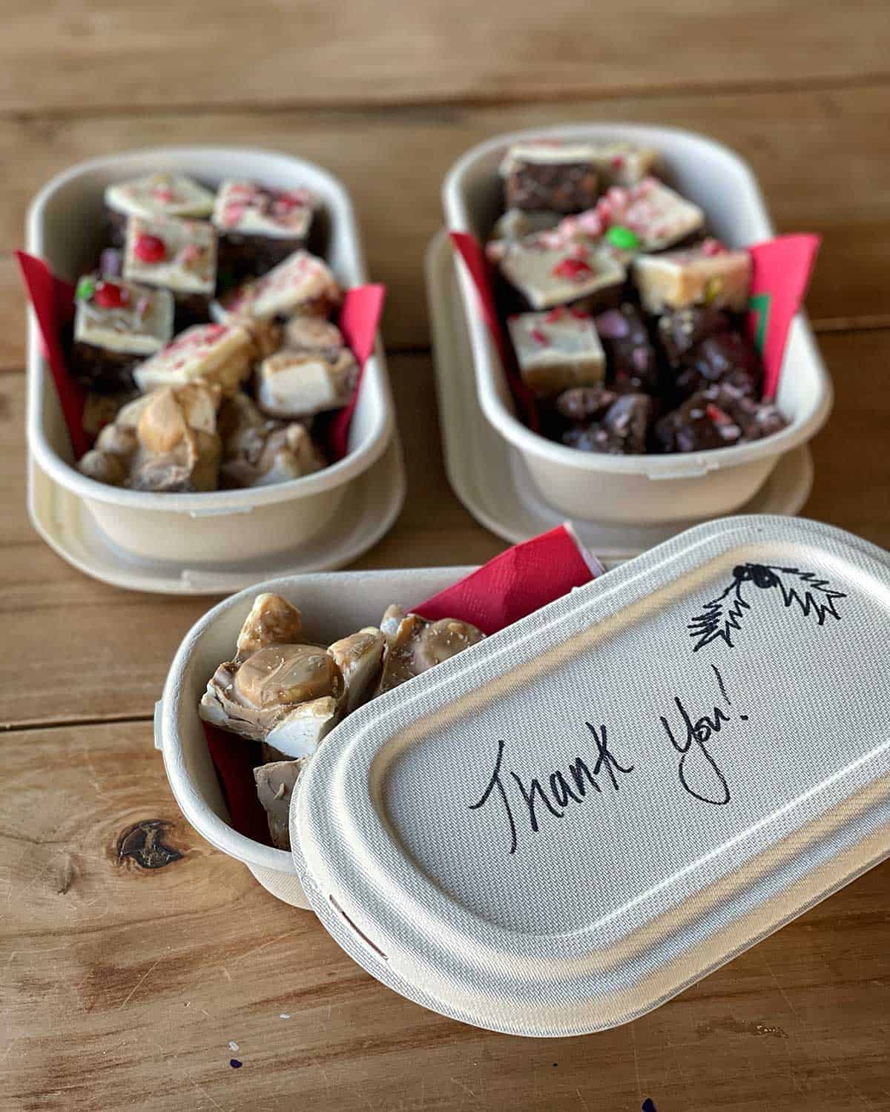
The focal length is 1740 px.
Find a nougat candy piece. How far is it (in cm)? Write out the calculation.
Pixel: (284, 291)
Edges: (211, 310), (335, 279)
Size in the image = √((335 − 211)² + (310 − 279)²) = 128 px
True size ≈ 5.0 cm
Depth = focal length × true size ÷ size in the image = 1740 × 5.0 ÷ 128 = 68.0 cm
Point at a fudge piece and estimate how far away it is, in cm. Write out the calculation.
Pixel: (162, 442)
Edges: (82, 473), (215, 420)
Size in the image = √((215 − 82)² + (473 − 420)²) = 143 px
True size ≈ 5.1 cm
Depth = focal length × true size ÷ size in the image = 1740 × 5.1 ÷ 143 = 62.1 cm
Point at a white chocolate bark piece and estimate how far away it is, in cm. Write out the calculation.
Pixel: (277, 697)
Edges: (200, 702), (344, 694)
Size in the image = √((344 − 200)² + (702 − 694)²) = 144 px
True size ≈ 4.4 cm
Depth = focal length × true size ÷ size in the image = 1740 × 4.4 ÷ 144 = 53.2 cm
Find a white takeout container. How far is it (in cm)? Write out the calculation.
Pixel: (204, 511)
Edges: (153, 150), (233, 560)
Size in the image = √((233 − 153)² + (560 − 150)²) = 418 px
True size ≈ 15.1 cm
Depth = focal length × true size ÷ size in the image = 1740 × 15.1 ÷ 418 = 62.9 cm
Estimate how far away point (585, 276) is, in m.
0.69
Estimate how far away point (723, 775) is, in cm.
49.7
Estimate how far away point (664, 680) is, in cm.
51.3
